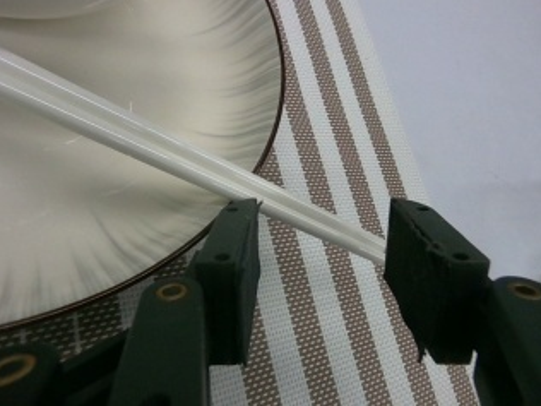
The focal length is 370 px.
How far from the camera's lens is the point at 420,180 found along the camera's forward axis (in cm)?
19.3

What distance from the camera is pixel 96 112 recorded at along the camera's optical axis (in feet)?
0.302

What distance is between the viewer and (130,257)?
3.98 inches

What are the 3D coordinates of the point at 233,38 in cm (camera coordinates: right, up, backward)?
(-1.4, 6.6, -14.9)

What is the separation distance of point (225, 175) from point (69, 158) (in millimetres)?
60

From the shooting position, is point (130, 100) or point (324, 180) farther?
point (324, 180)

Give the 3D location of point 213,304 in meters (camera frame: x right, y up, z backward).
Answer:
(-0.011, -0.019, -0.072)

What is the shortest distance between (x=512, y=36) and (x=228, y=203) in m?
0.330

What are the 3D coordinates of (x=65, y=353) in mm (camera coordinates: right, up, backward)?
(-58, -43, -108)

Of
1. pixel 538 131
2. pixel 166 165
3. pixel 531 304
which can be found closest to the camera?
pixel 531 304

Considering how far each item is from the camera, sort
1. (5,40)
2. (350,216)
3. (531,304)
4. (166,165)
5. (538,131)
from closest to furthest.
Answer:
(531,304)
(166,165)
(5,40)
(350,216)
(538,131)

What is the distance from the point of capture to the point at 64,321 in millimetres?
111

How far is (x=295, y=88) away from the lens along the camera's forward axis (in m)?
0.179

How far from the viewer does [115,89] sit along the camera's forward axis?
0.141 metres

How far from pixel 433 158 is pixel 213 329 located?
0.174 meters

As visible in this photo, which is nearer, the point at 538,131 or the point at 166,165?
the point at 166,165

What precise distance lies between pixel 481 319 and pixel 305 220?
5.2cm

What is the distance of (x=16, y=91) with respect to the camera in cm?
8.7

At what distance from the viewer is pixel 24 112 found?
0.122m

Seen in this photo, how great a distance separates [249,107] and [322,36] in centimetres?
9.2

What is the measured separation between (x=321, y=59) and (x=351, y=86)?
2.2cm

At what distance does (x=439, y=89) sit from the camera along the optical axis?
22.9 centimetres
